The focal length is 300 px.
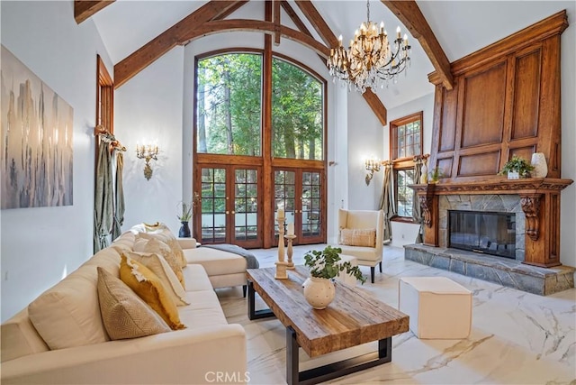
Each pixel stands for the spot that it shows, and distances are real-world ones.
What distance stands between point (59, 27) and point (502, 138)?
5872 mm

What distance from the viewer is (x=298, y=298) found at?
2377 mm

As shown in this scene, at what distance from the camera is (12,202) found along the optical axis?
1.83 m

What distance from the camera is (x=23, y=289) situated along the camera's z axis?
78.9 inches

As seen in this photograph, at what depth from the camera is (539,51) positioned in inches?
172

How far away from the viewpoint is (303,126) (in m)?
7.50

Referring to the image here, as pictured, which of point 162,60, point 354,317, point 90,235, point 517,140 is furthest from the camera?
point 162,60

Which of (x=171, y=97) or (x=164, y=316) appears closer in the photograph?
(x=164, y=316)

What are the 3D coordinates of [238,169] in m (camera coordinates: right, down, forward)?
(-1.12, -0.51, 6.77)

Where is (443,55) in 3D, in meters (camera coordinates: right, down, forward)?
(2.89, -2.55, 5.53)

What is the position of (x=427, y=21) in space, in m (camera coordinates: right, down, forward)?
(2.53, -3.10, 5.38)

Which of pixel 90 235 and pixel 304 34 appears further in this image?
pixel 304 34

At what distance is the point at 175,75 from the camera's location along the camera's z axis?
5.81 m

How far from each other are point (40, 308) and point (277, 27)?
632 centimetres

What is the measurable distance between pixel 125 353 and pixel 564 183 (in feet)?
17.3

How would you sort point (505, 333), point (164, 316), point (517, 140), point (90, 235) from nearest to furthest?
point (164, 316)
point (505, 333)
point (90, 235)
point (517, 140)

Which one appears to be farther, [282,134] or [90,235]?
[282,134]

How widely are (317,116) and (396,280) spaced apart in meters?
4.71

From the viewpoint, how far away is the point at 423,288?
105 inches

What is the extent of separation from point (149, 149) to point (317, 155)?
3.97 meters

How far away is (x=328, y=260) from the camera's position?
2.14m

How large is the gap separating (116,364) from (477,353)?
2551mm

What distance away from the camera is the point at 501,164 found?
15.4 ft
